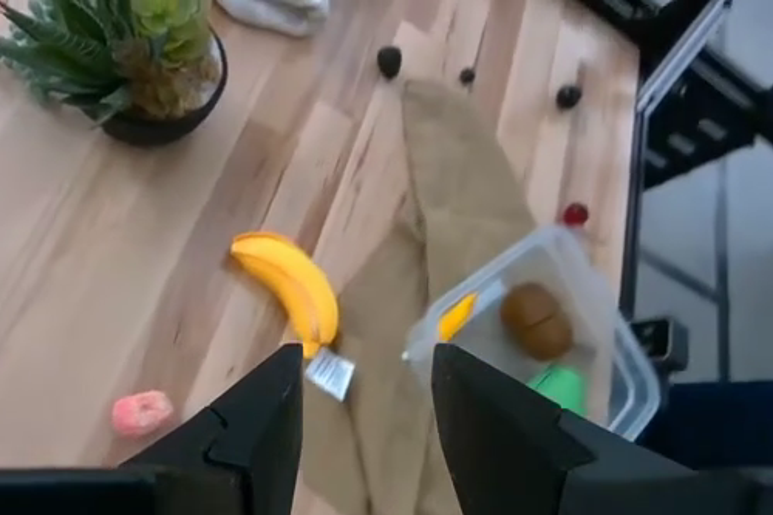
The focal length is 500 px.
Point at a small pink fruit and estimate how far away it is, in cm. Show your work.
Position in the image: (139, 410)
Endpoints: (137, 395), (147, 434)
Size in the image = sqrt((147 - 137)**2 + (434 - 395)**2) = 40 px
Actual size ~ 2.4 cm
Distance from the camera = focal length * actual size / size in the image = 500 * 2.4 / 40 = 30.0 cm
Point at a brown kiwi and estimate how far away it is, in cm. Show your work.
Position in the image: (535, 319)
Endpoints: (512, 289), (561, 354)
Size in the image = sqrt((561 - 512)**2 + (354 - 289)**2) = 81 px
Actual size ~ 6.5 cm
Distance from the camera = focal length * actual size / size in the image = 500 * 6.5 / 81 = 40.1 cm
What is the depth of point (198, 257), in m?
0.349
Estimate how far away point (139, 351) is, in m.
0.317
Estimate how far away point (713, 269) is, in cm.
213.2
